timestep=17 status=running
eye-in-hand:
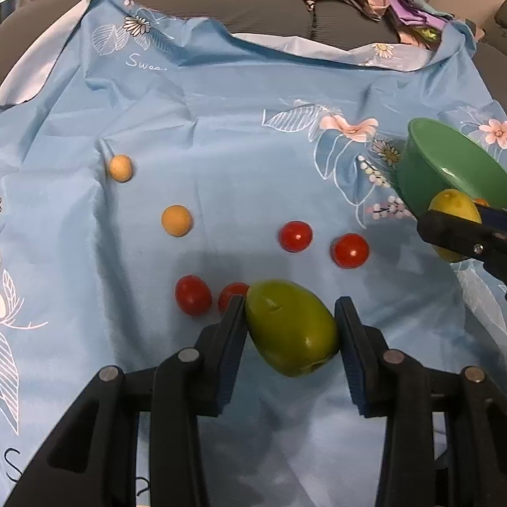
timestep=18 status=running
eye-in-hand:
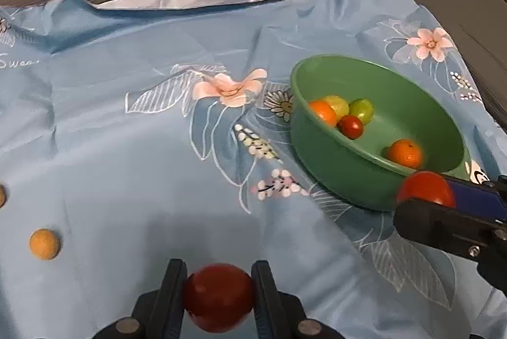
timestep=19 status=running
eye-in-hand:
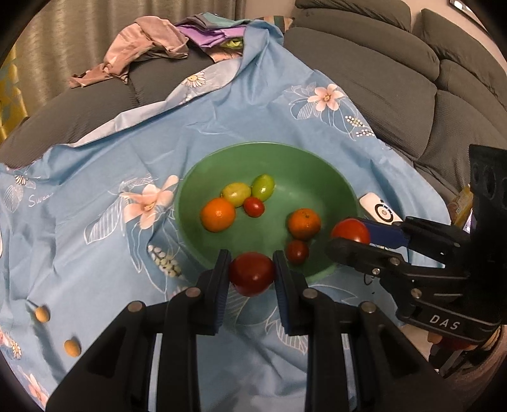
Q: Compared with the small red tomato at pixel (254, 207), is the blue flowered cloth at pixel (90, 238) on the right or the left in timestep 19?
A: Left.
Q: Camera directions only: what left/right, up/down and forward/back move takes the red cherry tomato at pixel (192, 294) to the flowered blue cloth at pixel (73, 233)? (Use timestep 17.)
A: Left by 11.0 cm / up by 4.1 cm / back by 0.7 cm.
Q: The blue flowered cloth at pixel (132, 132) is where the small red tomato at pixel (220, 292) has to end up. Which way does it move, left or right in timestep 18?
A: Left.
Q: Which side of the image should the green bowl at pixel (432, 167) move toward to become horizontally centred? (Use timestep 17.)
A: Left.
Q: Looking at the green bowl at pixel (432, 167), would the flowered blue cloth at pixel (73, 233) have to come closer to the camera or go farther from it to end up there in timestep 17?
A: Farther.
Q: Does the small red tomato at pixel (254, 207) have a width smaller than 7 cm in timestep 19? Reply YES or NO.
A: YES.
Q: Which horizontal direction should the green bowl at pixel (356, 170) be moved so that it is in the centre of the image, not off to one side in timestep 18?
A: Left.
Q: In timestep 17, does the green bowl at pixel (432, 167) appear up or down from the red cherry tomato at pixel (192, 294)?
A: Up.
